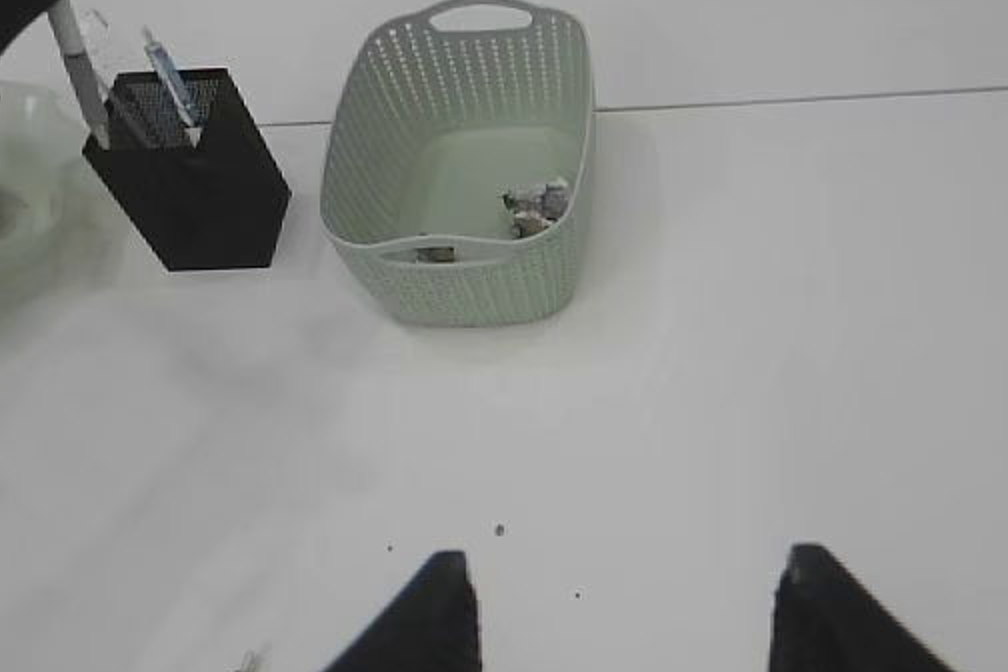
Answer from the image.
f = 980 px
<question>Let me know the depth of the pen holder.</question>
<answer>~60.8cm</answer>
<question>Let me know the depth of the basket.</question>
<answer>~71.0cm</answer>
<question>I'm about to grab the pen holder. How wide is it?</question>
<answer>~9.3cm</answer>
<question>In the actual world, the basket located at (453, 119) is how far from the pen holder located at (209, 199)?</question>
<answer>~18.3cm</answer>
